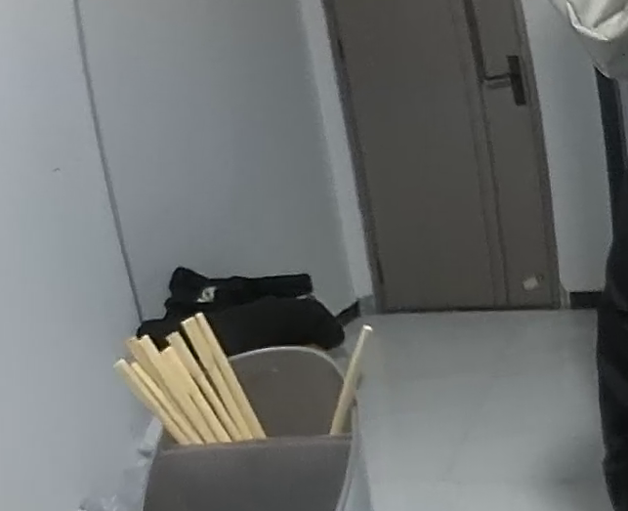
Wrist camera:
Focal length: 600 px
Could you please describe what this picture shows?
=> It shows several light-coloured wooden sticks standing in a grey container, with a dark bag-like item on the floor by a pale wall and a grey-brown door behind.
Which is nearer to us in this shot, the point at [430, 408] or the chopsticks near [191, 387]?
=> The chopsticks near [191, 387].
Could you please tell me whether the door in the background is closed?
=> Yes, it is closed.
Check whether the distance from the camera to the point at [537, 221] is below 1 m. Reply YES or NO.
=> NO.
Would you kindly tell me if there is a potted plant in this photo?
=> No, there isn't.
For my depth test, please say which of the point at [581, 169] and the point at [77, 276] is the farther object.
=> The point at [581, 169].
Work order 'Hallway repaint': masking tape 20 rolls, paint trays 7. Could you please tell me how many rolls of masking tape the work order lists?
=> 20 rolls
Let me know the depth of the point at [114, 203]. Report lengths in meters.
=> 1.51 m.
